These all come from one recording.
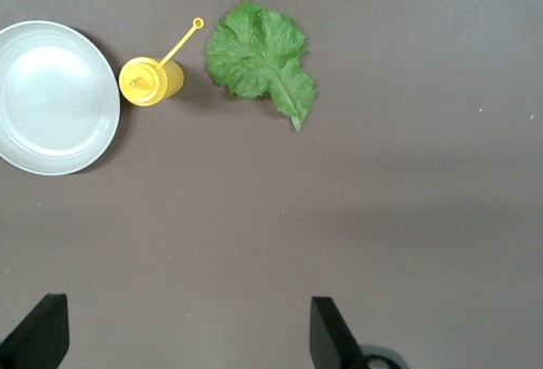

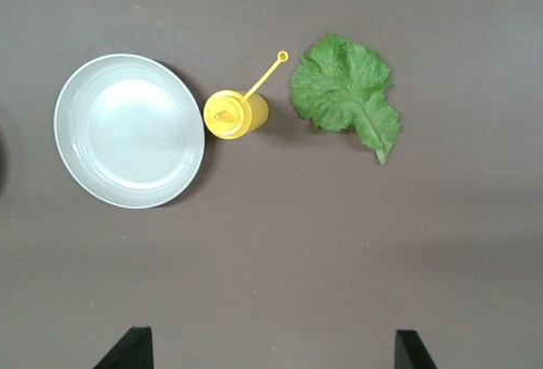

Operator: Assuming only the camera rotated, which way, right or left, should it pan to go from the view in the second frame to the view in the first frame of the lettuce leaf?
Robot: right
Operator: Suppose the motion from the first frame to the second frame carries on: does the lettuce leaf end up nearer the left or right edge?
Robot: right
